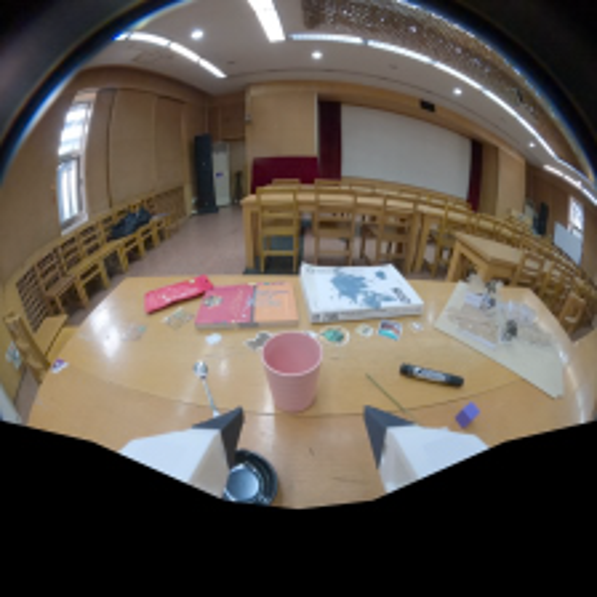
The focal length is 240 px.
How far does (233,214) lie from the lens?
4973mm

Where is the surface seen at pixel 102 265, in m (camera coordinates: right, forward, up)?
(-2.347, 2.006, 0.420)

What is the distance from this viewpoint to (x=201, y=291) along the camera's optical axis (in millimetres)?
590

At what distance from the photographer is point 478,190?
537.6 centimetres

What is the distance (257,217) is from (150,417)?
81.02 inches

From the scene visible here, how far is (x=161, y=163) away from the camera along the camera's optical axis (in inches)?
136.85

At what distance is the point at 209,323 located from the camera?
0.474 meters

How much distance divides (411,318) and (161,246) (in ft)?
12.869

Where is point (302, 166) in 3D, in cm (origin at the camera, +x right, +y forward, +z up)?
(9.8, 525.6, 341.3)

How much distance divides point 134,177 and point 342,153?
5265 millimetres

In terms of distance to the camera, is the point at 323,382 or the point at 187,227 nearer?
the point at 323,382

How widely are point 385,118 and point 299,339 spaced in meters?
7.226

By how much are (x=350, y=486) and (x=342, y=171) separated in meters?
6.915

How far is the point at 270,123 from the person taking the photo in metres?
4.587

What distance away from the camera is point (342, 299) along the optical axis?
521 mm

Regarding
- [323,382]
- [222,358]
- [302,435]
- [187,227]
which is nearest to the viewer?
[302,435]

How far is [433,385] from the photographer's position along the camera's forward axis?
13.68 inches

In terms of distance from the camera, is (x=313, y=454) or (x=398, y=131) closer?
(x=313, y=454)

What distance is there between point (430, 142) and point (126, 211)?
7.812 metres

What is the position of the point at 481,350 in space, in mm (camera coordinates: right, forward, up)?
(420, 403, -116)

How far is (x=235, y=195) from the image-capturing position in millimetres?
6081

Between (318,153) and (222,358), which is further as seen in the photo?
(318,153)

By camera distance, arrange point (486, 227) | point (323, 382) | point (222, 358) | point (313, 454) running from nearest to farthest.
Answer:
1. point (313, 454)
2. point (323, 382)
3. point (222, 358)
4. point (486, 227)
